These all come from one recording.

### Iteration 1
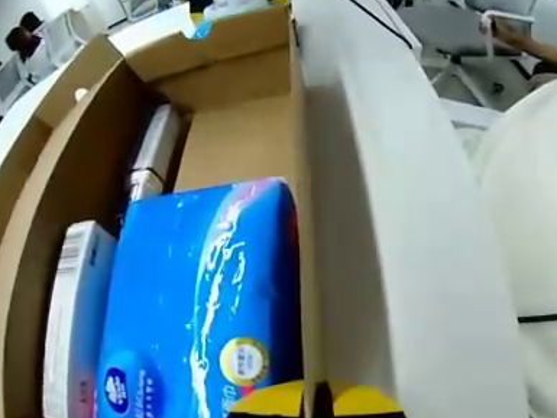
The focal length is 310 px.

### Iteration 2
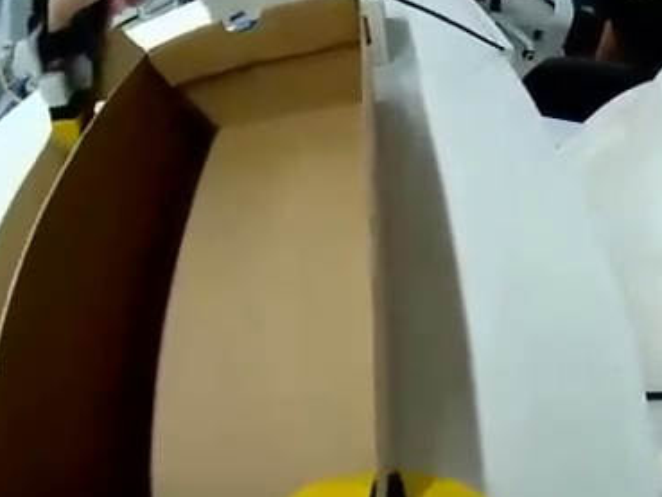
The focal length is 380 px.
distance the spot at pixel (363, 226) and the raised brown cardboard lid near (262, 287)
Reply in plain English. Straight-line distance, the spot at pixel (363, 226) to the raised brown cardboard lid near (262, 287): 62 mm.
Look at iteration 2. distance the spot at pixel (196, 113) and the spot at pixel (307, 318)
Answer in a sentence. Taking depth into account, the spot at pixel (196, 113) and the spot at pixel (307, 318) are 192 mm apart.
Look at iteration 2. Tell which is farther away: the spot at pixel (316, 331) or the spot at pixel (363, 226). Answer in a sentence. Between the spot at pixel (316, 331) and the spot at pixel (363, 226), the greater distance from the camera belongs to the spot at pixel (363, 226).
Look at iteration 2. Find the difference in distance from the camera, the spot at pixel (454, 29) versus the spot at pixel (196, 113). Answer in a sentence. The range offset of the spot at pixel (454, 29) beyond the spot at pixel (196, 113) is 60 mm.
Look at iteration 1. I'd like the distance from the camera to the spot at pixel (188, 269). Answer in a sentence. The picture puts the spot at pixel (188, 269) at a depth of 131 mm.
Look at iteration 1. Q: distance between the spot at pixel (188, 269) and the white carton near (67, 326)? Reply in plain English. Straight-line distance, the spot at pixel (188, 269) to the white carton near (67, 326): 78 mm.
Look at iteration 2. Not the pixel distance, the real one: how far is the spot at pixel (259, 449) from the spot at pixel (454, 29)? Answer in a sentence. distance from the spot at pixel (259, 449) to the spot at pixel (454, 29) is roughly 398 mm
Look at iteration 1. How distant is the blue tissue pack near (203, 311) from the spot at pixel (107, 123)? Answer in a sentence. distance from the spot at pixel (107, 123) to the blue tissue pack near (203, 311) is roughly 178 mm
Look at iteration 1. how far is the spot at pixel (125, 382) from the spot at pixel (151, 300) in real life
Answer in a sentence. The real-world distance between the spot at pixel (151, 300) and the spot at pixel (125, 382) is approximately 41 mm.
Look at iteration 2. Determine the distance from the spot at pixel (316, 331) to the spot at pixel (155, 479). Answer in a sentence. The 3D distance between the spot at pixel (316, 331) and the spot at pixel (155, 479) comes to 117 mm.
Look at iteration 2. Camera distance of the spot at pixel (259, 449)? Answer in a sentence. Measured from the camera, the spot at pixel (259, 449) is 151 mm away.
